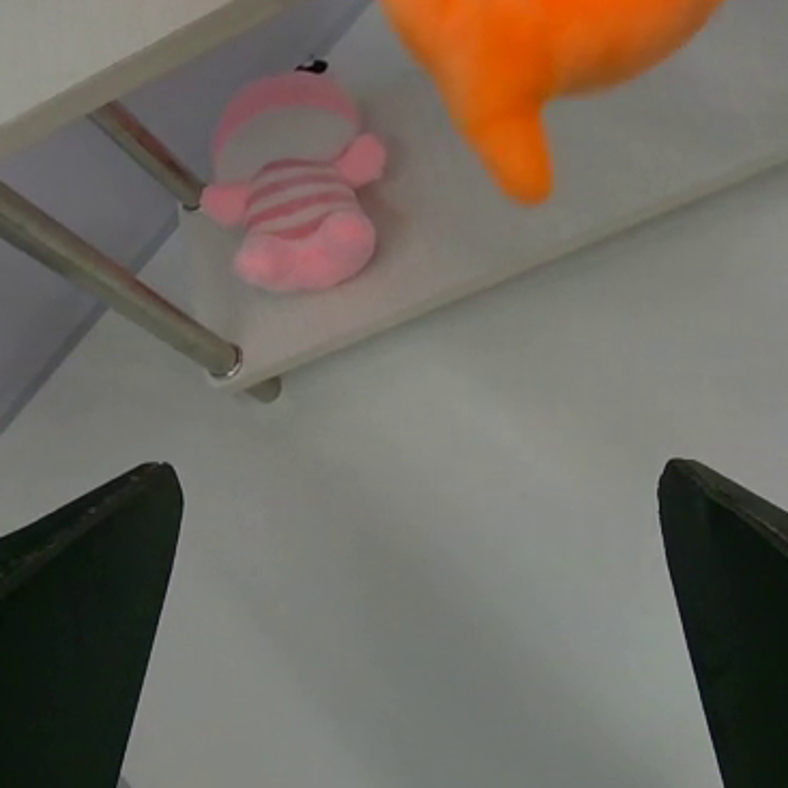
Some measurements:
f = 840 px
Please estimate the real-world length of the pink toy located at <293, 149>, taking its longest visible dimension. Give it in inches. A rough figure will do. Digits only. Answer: 7
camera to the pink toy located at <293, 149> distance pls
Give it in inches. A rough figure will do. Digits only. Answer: 24
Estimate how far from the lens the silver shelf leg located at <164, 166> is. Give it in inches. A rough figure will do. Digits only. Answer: 26
